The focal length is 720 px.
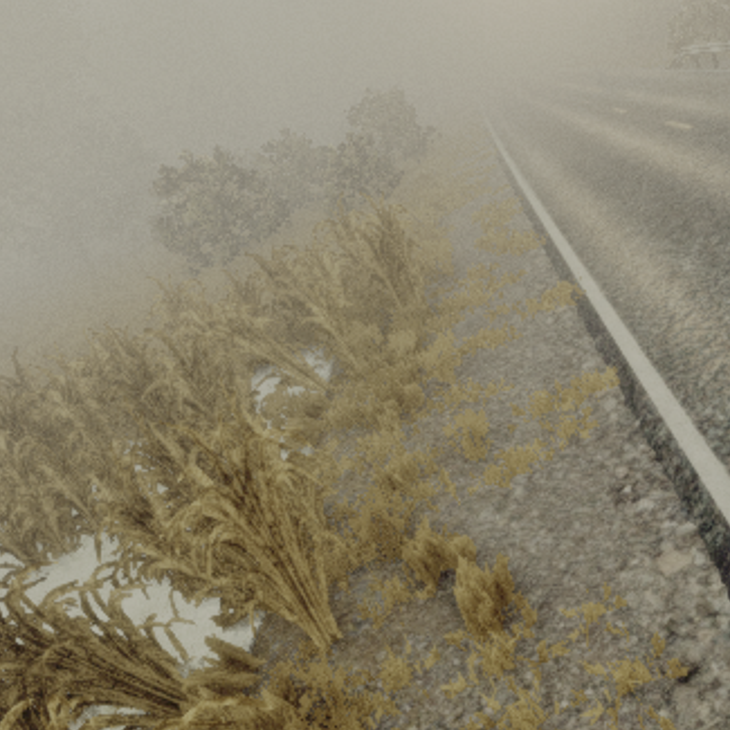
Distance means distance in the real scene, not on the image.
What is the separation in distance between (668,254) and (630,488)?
13.5ft

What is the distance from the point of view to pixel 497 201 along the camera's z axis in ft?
53.3

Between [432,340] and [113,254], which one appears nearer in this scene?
[432,340]

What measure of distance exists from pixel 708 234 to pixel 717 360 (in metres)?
3.08

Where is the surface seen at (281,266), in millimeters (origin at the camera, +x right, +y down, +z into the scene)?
(-1257, -1623, 11594)

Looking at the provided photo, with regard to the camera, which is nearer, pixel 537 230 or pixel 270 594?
pixel 270 594

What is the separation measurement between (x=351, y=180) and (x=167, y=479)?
641 inches

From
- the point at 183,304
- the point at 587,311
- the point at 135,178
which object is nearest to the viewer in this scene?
the point at 587,311

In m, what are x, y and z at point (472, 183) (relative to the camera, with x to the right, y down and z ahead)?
(3.11, -5.28, 19.98)

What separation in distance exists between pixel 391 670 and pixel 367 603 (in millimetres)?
866

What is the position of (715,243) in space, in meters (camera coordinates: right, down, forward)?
(4.05, -1.39, 7.70)

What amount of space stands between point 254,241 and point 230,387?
50.0 feet

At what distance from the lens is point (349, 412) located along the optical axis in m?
8.36

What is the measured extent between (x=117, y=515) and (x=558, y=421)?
3687 mm

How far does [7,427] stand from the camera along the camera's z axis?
10.6 m

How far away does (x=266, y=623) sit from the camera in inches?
240

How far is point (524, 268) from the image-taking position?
1075cm

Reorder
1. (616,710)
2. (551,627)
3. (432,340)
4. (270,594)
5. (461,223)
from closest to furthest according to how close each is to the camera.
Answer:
(616,710) → (551,627) → (270,594) → (432,340) → (461,223)

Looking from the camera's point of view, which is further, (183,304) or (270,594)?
(183,304)

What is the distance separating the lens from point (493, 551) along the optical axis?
527 centimetres

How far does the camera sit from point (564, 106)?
85.6ft
